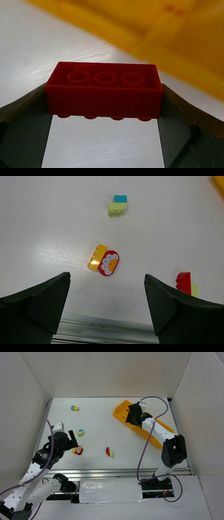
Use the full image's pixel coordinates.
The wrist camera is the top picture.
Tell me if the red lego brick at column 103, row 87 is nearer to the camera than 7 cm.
No
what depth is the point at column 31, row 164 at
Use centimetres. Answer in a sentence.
In camera coordinates, the point at column 31, row 164 has a depth of 11.2 cm.
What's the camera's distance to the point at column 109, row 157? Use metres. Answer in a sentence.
Seen from the camera, the point at column 109, row 157 lies at a depth of 0.308 m.
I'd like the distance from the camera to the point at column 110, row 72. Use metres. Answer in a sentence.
From where the picture was taken, the point at column 110, row 72 is about 0.143 m away.
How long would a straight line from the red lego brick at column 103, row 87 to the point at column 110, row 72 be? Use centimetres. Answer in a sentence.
The straight-line distance between the red lego brick at column 103, row 87 and the point at column 110, row 72 is 2.1 cm.
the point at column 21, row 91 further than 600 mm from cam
No
